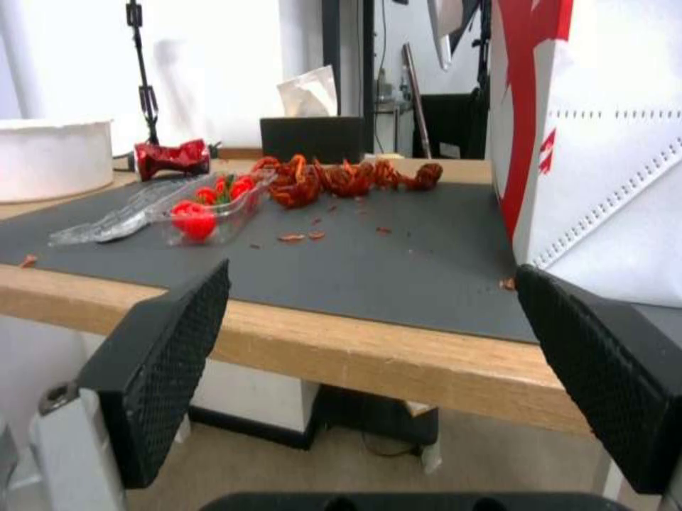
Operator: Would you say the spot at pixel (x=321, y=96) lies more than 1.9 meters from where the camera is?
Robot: no
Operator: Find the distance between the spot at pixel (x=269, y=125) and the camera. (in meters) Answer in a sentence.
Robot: That's 0.801 meters.
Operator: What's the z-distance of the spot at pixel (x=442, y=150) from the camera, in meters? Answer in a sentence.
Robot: It's 2.725 meters away.
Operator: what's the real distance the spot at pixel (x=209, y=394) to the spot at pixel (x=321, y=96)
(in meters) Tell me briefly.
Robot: roughly 0.923 meters
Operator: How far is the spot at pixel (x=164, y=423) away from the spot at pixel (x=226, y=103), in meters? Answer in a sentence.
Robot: I'd say 0.927 meters.
